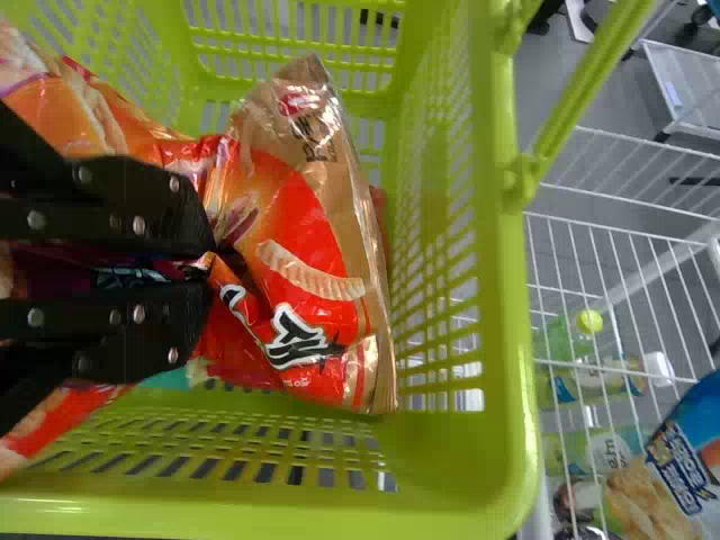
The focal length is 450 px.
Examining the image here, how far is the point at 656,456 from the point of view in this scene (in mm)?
315

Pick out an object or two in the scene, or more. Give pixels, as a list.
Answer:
- orange-red snack bag (309, 253)
- green basket (514, 371)

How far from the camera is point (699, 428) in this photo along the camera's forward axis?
29.7cm

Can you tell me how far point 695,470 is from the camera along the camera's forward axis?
28.7cm

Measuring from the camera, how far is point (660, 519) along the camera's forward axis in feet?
1.009

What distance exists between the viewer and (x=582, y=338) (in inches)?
23.53

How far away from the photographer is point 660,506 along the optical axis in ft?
1.007

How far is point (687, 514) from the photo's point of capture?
0.952 feet

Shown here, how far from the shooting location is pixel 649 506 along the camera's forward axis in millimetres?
315
